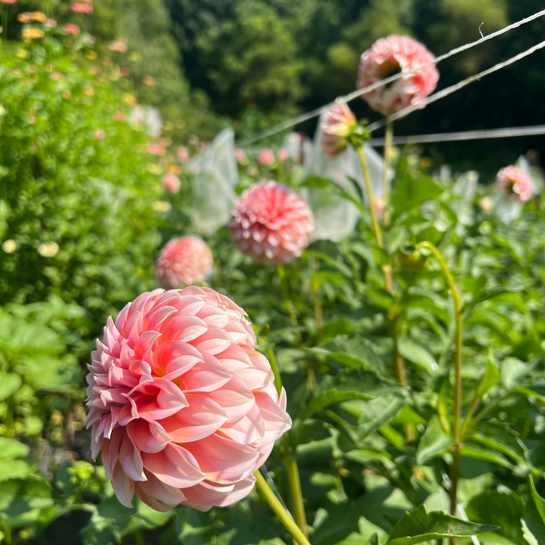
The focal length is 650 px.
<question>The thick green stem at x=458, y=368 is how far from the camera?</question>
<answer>~20.1in</answer>
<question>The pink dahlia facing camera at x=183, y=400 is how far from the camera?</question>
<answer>~14.2in</answer>
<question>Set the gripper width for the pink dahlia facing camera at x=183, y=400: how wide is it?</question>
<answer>~4.4in</answer>
